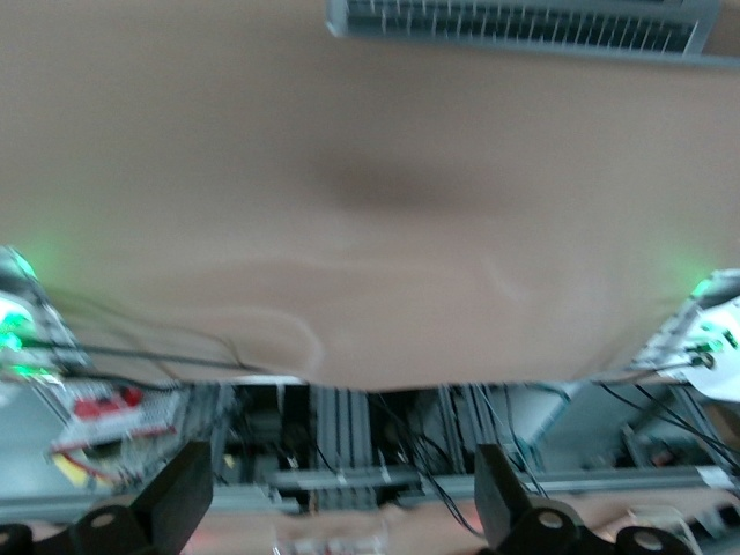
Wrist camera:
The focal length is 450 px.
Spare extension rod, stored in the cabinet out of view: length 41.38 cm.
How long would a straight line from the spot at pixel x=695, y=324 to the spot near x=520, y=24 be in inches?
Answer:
approximately 21.3 inches
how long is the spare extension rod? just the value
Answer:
41.38 cm
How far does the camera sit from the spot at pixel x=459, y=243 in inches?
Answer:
approximately 20.0 inches
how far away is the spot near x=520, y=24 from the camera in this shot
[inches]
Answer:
approximately 13.3 inches
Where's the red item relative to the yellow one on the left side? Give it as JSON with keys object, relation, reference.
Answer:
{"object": "red item", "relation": "above", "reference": "yellow item"}
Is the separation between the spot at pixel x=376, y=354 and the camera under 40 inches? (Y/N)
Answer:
Y
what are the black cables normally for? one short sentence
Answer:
They normally carry power or signals between pieces of equipment.
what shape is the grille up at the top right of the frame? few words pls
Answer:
long, narrow rectangle
